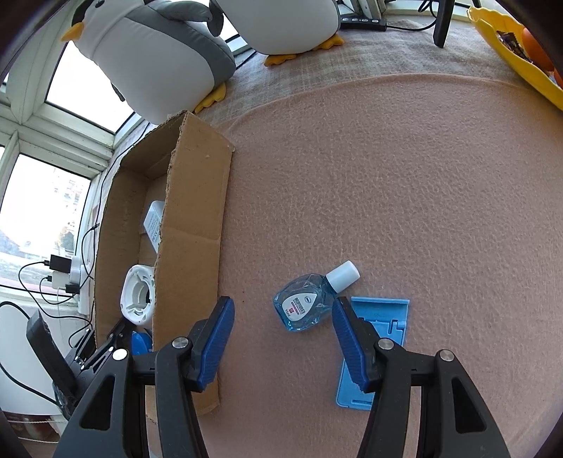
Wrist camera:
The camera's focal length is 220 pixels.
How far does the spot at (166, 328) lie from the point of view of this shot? The spot at (166, 328) sits about 11.7 centimeters away.
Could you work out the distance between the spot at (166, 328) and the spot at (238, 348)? Approximately 6.3 centimeters.
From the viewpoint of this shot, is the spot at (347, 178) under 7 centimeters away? Nope
